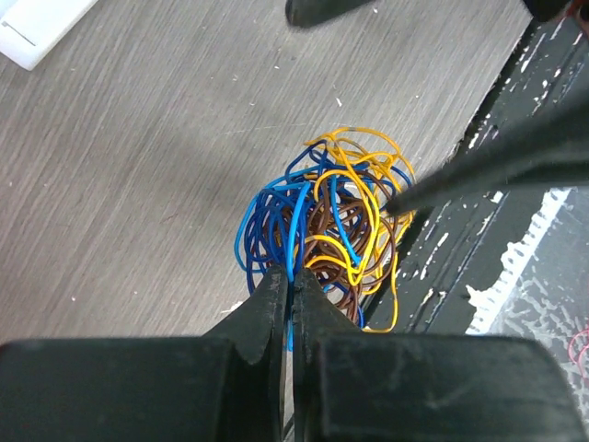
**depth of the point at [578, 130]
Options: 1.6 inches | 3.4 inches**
3.4 inches

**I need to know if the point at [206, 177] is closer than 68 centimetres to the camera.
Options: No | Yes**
Yes

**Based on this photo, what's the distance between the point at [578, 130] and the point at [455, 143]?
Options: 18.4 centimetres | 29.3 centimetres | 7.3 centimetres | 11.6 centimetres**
29.3 centimetres

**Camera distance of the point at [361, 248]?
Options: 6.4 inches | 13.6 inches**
6.4 inches

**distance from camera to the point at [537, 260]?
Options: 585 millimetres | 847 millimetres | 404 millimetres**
404 millimetres

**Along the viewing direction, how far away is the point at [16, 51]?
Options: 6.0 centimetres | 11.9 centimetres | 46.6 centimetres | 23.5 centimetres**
23.5 centimetres

